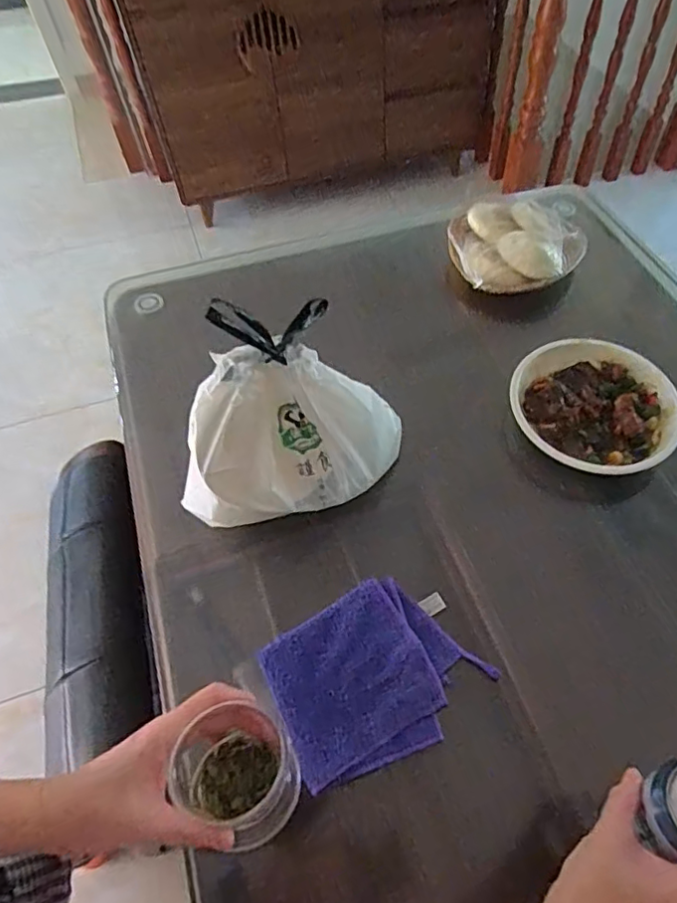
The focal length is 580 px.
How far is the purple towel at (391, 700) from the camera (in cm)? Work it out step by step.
Edge pixels: (307, 789), (496, 668)
Real size ≈ 22.7 cm
Size in pixels = √((496 - 307)² + (789 - 668)²) = 224 px
Depth = focal length · real size / size in pixels = 580 · 22.7 / 224 = 58.8 cm
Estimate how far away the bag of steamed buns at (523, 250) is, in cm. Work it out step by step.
Edge pixels: (448, 246), (586, 246)
Real size ≈ 22.3 cm
Size in pixels = 586 - 448 = 138 px
Depth = focal length · real size / size in pixels = 580 · 22.3 / 138 = 93.7 cm
